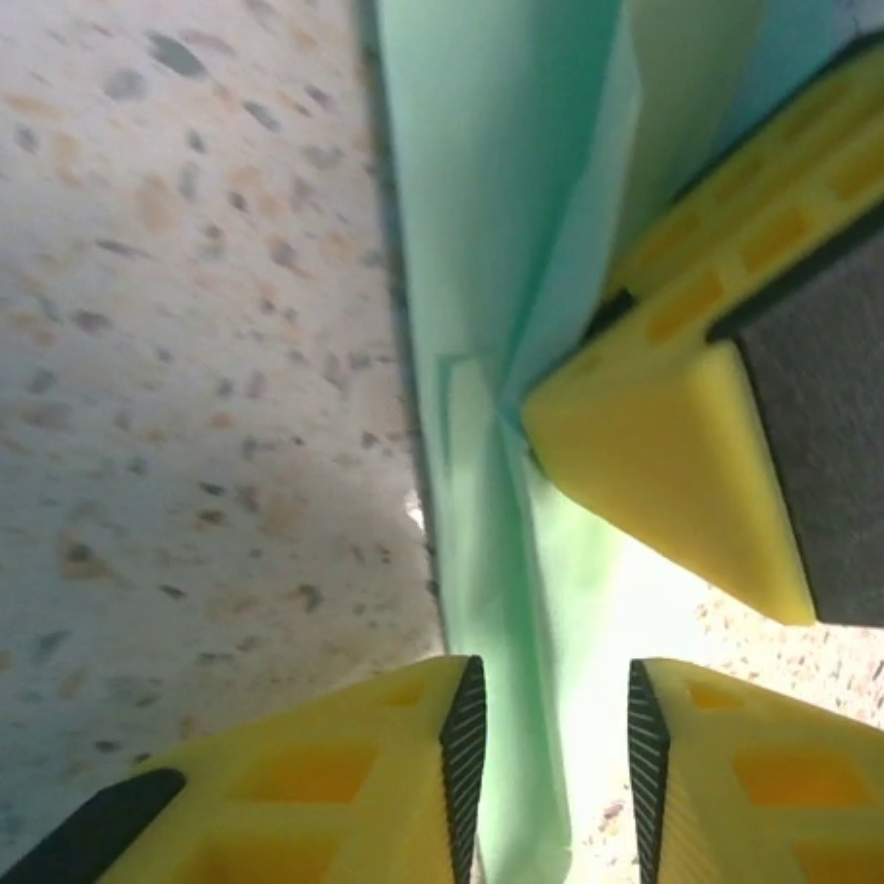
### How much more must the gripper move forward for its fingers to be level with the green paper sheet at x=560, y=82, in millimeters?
approx. 46 millimetres

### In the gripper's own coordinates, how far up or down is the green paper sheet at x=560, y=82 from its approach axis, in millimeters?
67 millimetres up

